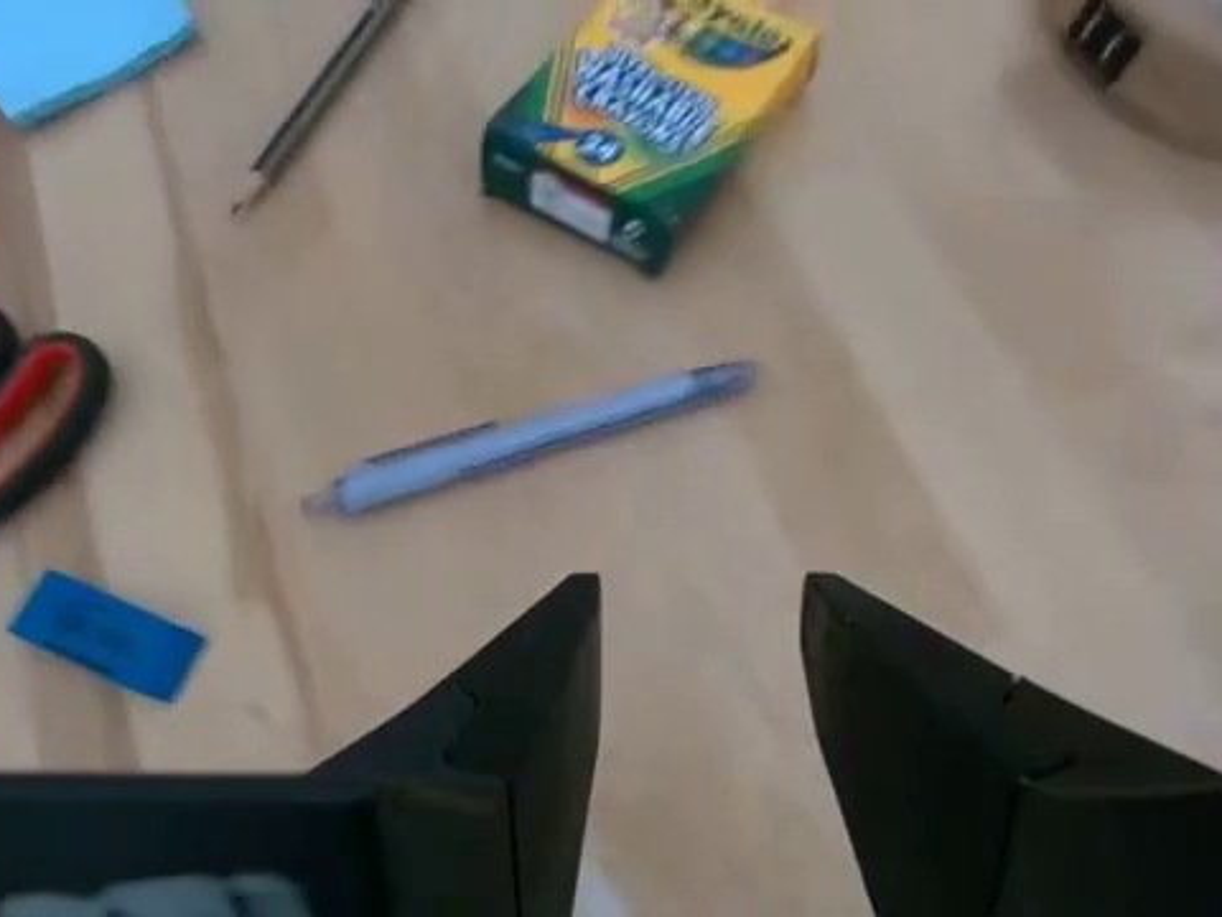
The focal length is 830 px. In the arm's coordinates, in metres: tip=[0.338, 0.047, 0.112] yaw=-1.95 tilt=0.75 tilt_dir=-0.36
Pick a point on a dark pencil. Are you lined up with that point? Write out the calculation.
Dark pencil: pixel (273, 161)
Spot straight below the gripper: (667, 704)
Error right in the image ≈ -0.134 m
Error up in the image ≈ 0.182 m
Image right, in the arm's axes = (cos(yaw), sin(yaw)) = (cos(-1.95), sin(-1.95)) = (-0.370, -0.929)
Image up, in the arm's axes = (-sin(yaw), cos(yaw)) = (0.929, -0.370)
Move = error right × image right + error up × image up = -0.134 × (-0.370, -0.929) + 0.182 × (0.929, -0.370) = (0.219, 0.057) m
Goal = tip + move = (0.338, 0.047) + (0.219, 0.057) = (0.557, 0.104) m
Distance to move = √(0.219² + 0.057²) = 0.226 m
Lined up (within 0.02 m)? 0.226 ≥ 0.02, so no
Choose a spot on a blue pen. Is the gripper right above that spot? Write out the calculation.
Blue pen: pixel (495, 447)
Spot straight below the gripper: (667, 704)
Error right in the image ≈ -0.049 m
Error up in the image ≈ 0.073 m
Image right, in the arm's axes = (cos(yaw), sin(yaw)) = (cos(-1.95), sin(-1.95)) = (-0.370, -0.929)
Image up, in the arm's axes = (-sin(yaw), cos(yaw)) = (0.929, -0.370)
Move = error right × image right + error up × image up = -0.049 × (-0.370, -0.929) + 0.073 × (0.929, -0.370) = (0.086, 0.019) m
Goal = tip + move = (0.338, 0.047) + (0.086, 0.019) = (0.424, 0.066) m
Distance to move = √(0.086² + 0.019²) = 0.088 m
Lined up (within 0.02 m)? 0.088 ≥ 0.02, so no
